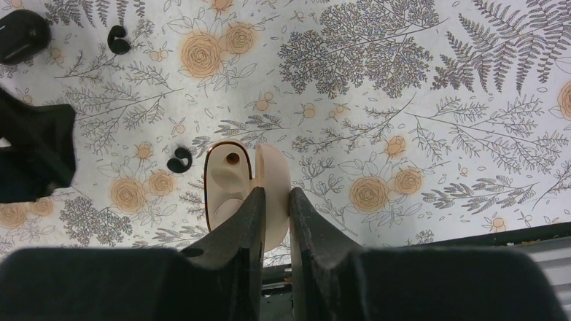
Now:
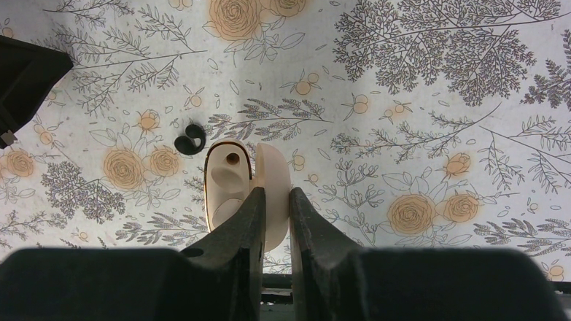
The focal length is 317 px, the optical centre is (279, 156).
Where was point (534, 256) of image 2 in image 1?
[477, 213]
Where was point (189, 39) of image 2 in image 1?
[169, 82]
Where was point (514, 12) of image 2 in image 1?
[407, 24]
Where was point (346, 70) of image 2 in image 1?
[292, 86]
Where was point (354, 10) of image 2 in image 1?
[290, 41]
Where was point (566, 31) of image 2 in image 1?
[448, 32]
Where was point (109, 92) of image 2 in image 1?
[110, 133]
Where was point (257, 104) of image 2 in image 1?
[228, 124]
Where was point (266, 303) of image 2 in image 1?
[263, 296]
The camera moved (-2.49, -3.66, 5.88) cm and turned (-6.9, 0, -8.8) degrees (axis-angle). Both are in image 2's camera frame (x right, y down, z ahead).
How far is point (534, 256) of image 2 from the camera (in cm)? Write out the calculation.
Match in image 1: (477, 213)
Lens distortion: small
With the camera's turn undone = (477, 213) rotated by (6.9, 0, 8.8) degrees = (465, 203)
Shift in x = 465 − 534 = -69 px
Pixels from centre = 465 − 279 = 186 px
Depth = (focal length × move right − pixels from centre × move ahead) ÷ shift = (317 × (-2.49) − 186 × 5.88) ÷ (-69) = (-789.33 − 1093.68) ÷ (-69) = -1883.01 ÷ (-69) = 27.3 cm
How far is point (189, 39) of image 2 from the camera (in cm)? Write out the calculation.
Match in image 1: (169, 82)
Lens distortion: small
With the camera's turn undone = (169, 82) rotated by (6.9, 0, 8.8) degrees = (181, 24)
Shift in y = 24 − 39 = -15 px
Pixels from centre = 24 − 156 = -132 px
Depth = (focal length × move down − pixels from centre × move ahead) ÷ shift = (317 × (-3.66) − (-132) × 5.88) ÷ (-15) = (-1160.22 − (-776.16)) ÷ (-15) = -384.06 ÷ (-15) = 25.6 cm
